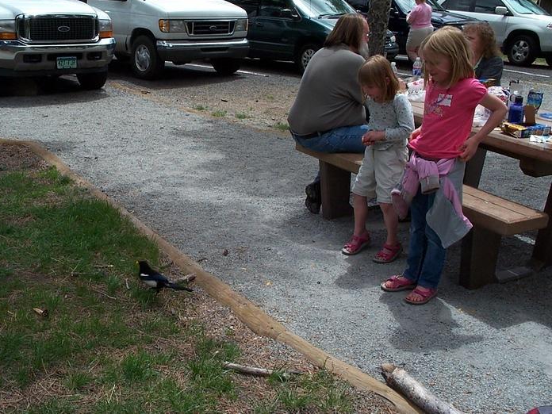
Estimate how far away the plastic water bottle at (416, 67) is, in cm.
767.2
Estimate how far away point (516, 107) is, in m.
5.35
